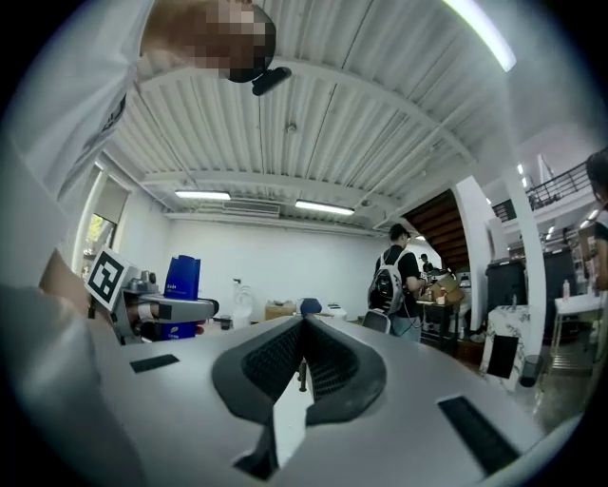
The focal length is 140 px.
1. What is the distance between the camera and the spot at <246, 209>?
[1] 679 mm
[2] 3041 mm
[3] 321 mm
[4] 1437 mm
[2]
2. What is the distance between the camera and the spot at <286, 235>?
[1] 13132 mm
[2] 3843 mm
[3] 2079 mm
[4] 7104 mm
[2]
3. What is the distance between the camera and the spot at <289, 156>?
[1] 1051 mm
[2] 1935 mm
[2]
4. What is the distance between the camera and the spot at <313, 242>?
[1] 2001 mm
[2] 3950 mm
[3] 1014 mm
[2]
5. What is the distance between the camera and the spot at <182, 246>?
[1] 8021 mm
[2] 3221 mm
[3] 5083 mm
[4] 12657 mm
[2]
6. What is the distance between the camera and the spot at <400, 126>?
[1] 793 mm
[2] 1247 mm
[2]
